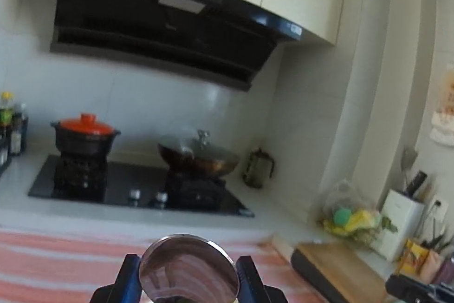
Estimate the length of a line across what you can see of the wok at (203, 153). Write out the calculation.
Real size ≈ 28.6 cm
Endpoints: (159, 153), (235, 153)
Apparent size = 235 − 159 = 76 px
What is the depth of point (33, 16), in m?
0.918
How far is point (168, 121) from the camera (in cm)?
128.0
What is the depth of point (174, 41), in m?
1.009
